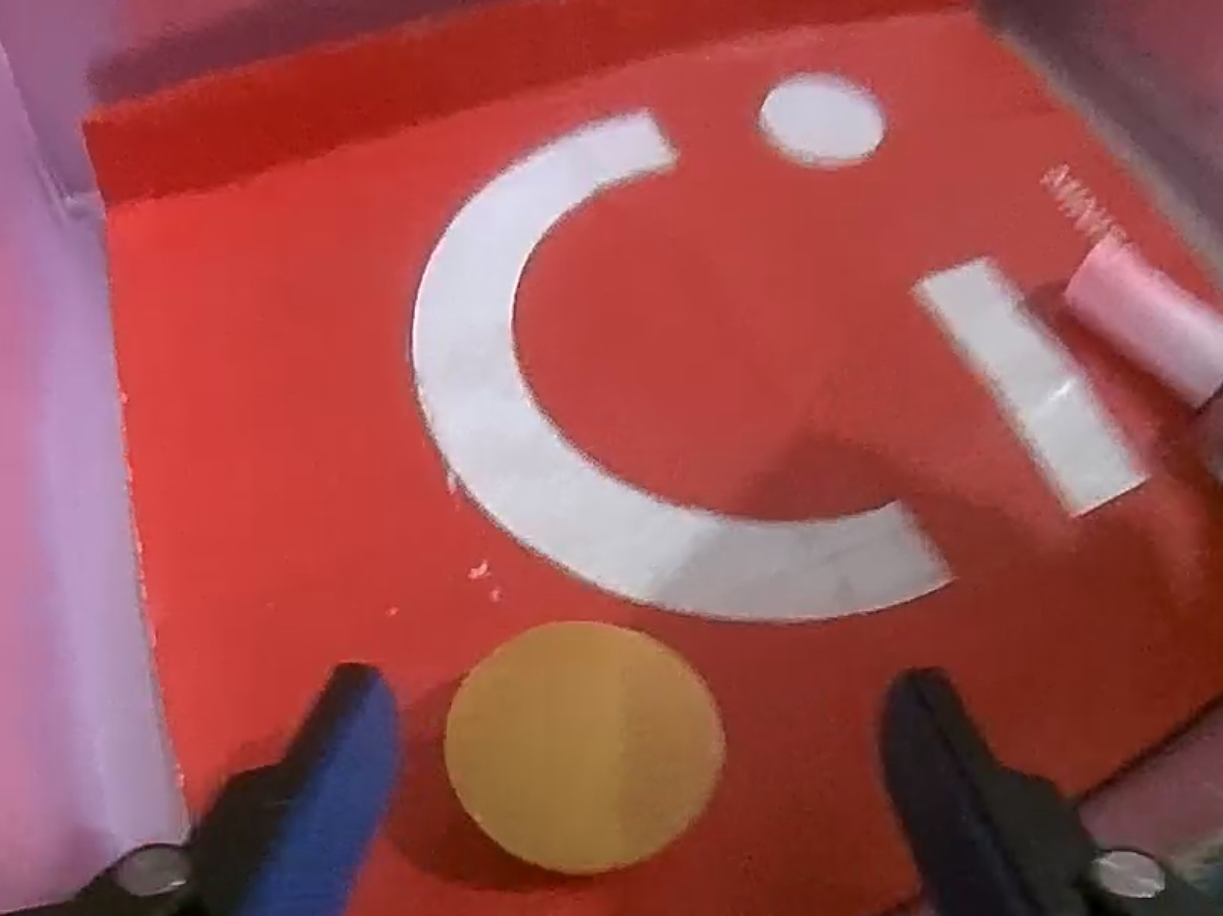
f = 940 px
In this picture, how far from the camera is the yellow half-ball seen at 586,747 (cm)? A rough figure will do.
~12 cm

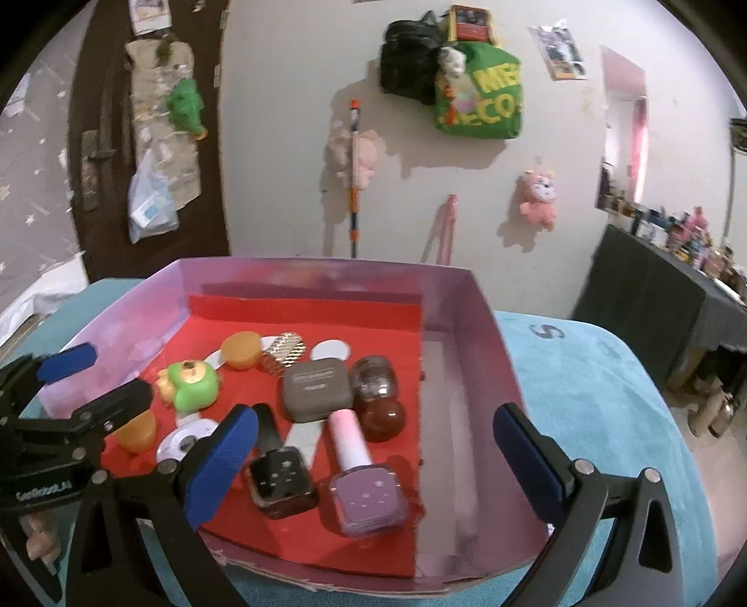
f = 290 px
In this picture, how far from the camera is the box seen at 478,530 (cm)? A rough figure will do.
~12 cm

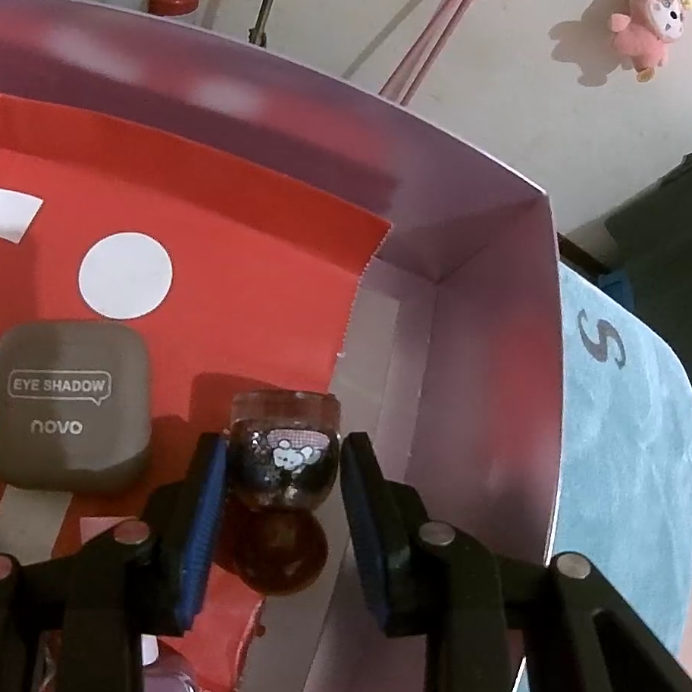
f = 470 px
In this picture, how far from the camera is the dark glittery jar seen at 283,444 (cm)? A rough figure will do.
~11 cm

